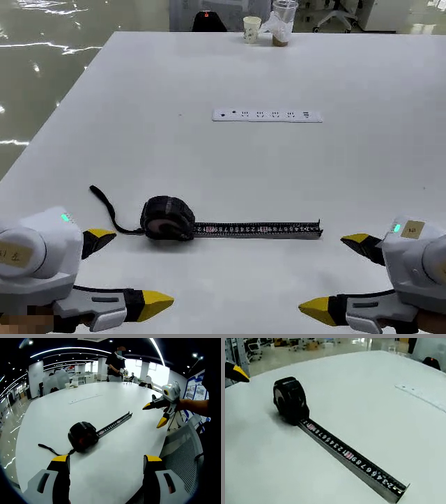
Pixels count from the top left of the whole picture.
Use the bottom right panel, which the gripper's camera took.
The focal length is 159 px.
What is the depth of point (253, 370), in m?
3.00
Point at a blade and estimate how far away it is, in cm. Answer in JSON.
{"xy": [354, 461], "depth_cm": 23.5}
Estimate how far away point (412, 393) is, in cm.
44.7
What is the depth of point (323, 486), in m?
0.21
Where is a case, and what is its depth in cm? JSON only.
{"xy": [289, 399], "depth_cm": 29.1}
